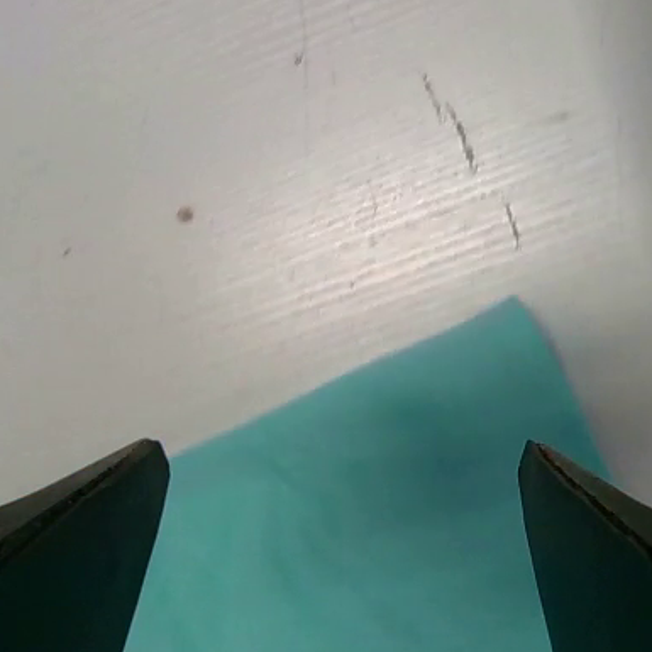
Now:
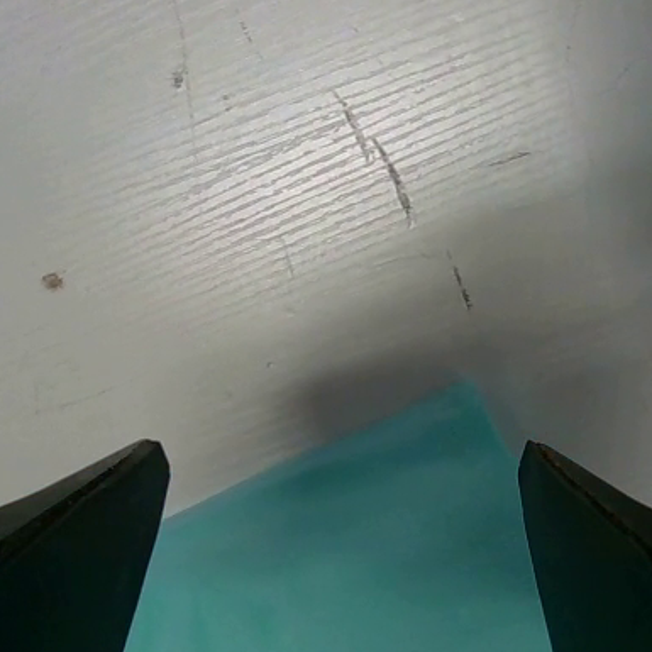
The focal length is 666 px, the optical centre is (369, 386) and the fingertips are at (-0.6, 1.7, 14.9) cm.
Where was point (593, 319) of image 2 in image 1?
[622, 251]
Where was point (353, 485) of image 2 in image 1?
[417, 391]
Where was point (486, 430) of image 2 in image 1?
[533, 347]
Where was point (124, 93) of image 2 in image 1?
[256, 70]
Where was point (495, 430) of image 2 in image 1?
[541, 351]
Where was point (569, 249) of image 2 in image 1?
[601, 192]
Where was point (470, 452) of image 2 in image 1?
[519, 366]
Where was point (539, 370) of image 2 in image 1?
[577, 294]
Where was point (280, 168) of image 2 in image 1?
[372, 127]
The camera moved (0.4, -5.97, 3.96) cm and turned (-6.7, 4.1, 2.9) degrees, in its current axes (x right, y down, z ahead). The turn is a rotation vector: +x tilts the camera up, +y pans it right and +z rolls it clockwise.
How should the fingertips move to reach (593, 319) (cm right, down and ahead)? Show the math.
In image 1: (622, 251)
Lens distortion: small
Without the rotation = (622, 251) rotated by (6.7, -4.1, -2.9) degrees = (567, 160)
Shift in y = 160 − 319 = -159 px
Pixels from centre = 160 − 386 = -226 px
Depth = (focal length × move down − pixels from centre × move ahead) ÷ shift = (666 × (-5.97) − (-226) × 3.96) ÷ (-159) = (-3976.02 − (-894.96)) ÷ (-159) = -3081.06 ÷ (-159) = 19.4 cm
Right of the camera = (x − centre x) × depth ÷ focal length = (593 − 369) × 19.4 ÷ 666 = 6.5 cm
Down from the camera = (y − centre y) × depth ÷ focal length = (319 − 386) × 19.4 ÷ 666 = -2.0 cm
From the fingertips = (right, down, depth) − fingertips = (6.5, -2.0, 19.4) − (-0.6, 1.7, 14.9) = (7.1, -3.7, 4.5) cm
Between the fingers? no
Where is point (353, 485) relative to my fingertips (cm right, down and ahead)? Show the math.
In image 1: (417, 391)
Lens distortion: small
Without the rotation = (417, 391) rotated by (6.7, -4.1, -2.9) degrees = (368, 312)
Shift in y = 312 − 485 = -173 px
Pixels from centre = 312 − 386 = -74 px
Depth = (focal length × move down − pixels from centre × move ahead) ÷ shift = (666 × (-5.97) − (-74) × 3.96) ÷ (-173) = (-3976.02 − (-293.04)) ÷ (-173) = -3682.98 ÷ (-173) = 21.3 cm
Right of the camera = (x − centre x) × depth ÷ focal length = (353 − 369) × 21.3 ÷ 666 = -0.5 cm
Down from the camera = (y − centre y) × depth ÷ focal length = (485 − 386) × 21.3 ÷ 666 = 3.2 cm
From the fingertips = (right, down, depth) − fingertips = (-0.5, 3.2, 21.3) − (-0.6, 1.7, 14.9) = (0.1, 1.5, 6.4) cm
Between the fingers? no
